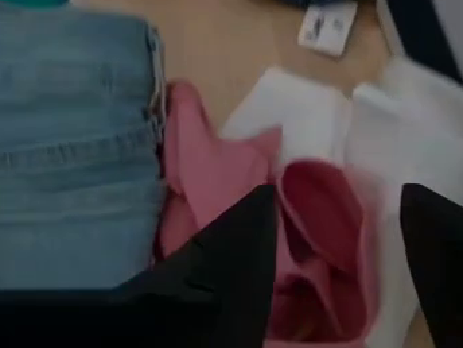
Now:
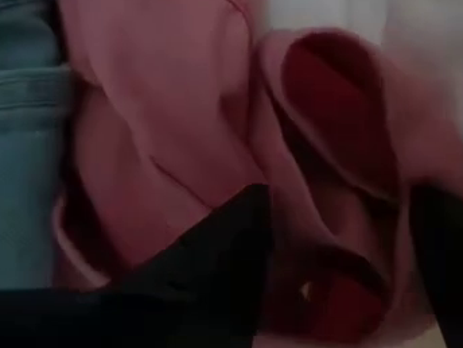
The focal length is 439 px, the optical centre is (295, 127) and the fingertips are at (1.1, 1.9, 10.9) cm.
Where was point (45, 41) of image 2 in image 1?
[154, 166]
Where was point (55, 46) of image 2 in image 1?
[159, 169]
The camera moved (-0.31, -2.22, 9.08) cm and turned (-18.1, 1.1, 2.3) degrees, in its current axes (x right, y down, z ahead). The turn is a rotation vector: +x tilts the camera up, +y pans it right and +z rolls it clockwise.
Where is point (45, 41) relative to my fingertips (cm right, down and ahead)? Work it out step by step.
Same point in image 1: (154, 166)
Lens distortion: small
With the camera's turn undone = (154, 166) rotated by (18.1, -1.1, -2.3) degrees = (140, 31)
Disparity in x = 140 − 45 = 95 px
Pixels from centre = 140 − 295 = -155 px
Depth = (focal length × move right − pixels from centre × move ahead) ÷ disparity = (439 × (-0.31) − (-155) × 9.08) ÷ 95 = (-136.09 − (-1407.4)) ÷ 95 = 1271.31 ÷ 95 = 13.4 cm
Right of the camera = (x − centre x) × depth ÷ focal length = (45 − 295) × 13.4 ÷ 439 = -7.6 cm
Down from the camera = (y − centre y) × depth ÷ focal length = (41 − 127) × 13.4 ÷ 439 = -2.6 cm
From the fingertips = (right, down, depth) − fingertips = (-7.6, -2.6, 13.4) − (1.1, 1.9, 10.9) = (-8.7, -4.5, 2.5) cm
If I closed now, would that point be between the fingertips? no
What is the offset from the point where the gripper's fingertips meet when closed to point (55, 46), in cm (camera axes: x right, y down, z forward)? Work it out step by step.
Same point in image 1: (159, 169)
Lens distortion: small
With the camera's turn undone = (159, 169) rotated by (18.1, -1.1, -2.3) degrees = (146, 34)
Disparity in x = 146 − 55 = 91 px
Pixels from centre = 146 − 295 = -149 px
Depth = (focal length × move right − pixels from centre × move ahead) ÷ disparity = (439 × (-0.31) − (-149) × 9.08) ÷ 91 = (-136.09 − (-1352.92)) ÷ 91 = 1216.83 ÷ 91 = 13.4 cm
Right of the camera = (x − centre x) × depth ÷ focal length = (55 − 295) × 13.4 ÷ 439 = -7.3 cm
Down from the camera = (y − centre y) × depth ÷ focal length = (46 − 127) × 13.4 ÷ 439 = -2.5 cm
From the fingertips = (right, down, depth) − fingertips = (-7.3, -2.5, 13.4) − (1.1, 1.9, 10.9) = (-8.4, -4.4, 2.5) cm
If I closed now, would that point be between the fingertips? no
